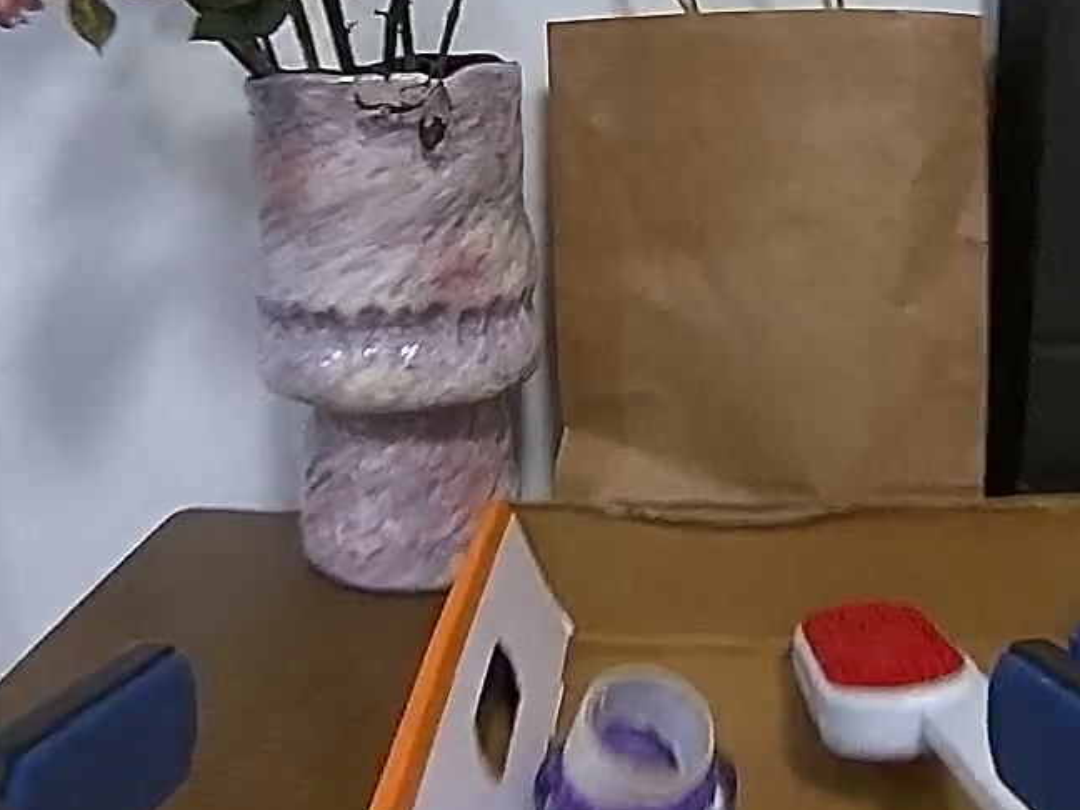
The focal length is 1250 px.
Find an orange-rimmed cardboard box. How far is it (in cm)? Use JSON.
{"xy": [560, 590], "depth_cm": 51.6}
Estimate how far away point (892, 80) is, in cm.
54.3
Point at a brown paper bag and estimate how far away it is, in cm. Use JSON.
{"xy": [764, 185], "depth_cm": 56.2}
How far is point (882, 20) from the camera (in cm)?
54.0
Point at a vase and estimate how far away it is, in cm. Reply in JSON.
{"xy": [394, 207], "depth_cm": 51.7}
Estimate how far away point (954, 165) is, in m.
0.549
